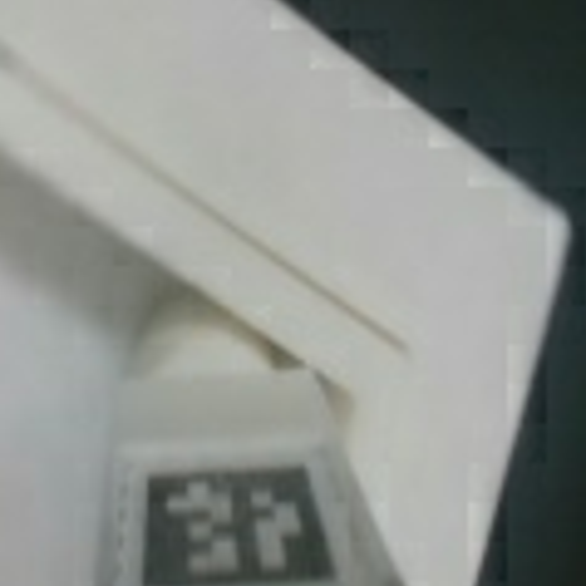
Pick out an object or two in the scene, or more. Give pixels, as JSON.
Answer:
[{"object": "leg", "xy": [243, 573]}]

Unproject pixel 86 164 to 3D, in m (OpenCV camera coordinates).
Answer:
(-0.032, -0.011, 0.117)

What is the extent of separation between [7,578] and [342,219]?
3.03 inches

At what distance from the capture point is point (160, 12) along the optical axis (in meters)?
0.117

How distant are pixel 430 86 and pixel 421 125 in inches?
1.18

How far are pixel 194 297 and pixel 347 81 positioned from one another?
37 millimetres

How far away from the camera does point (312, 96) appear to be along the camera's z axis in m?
0.123

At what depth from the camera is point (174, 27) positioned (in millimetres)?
118

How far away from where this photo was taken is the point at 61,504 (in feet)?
0.481

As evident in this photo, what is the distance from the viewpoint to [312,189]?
0.407ft

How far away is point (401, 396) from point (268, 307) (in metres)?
0.024

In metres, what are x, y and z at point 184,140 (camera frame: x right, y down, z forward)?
(-0.017, -0.013, 0.120)

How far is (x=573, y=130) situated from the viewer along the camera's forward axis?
161 mm

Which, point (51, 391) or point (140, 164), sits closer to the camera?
point (140, 164)

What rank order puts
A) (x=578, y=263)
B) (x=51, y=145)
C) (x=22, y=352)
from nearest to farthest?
(x=51, y=145) < (x=22, y=352) < (x=578, y=263)

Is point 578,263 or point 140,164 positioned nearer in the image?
point 140,164

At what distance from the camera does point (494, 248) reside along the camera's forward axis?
0.428 ft

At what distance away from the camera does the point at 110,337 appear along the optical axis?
0.145 meters
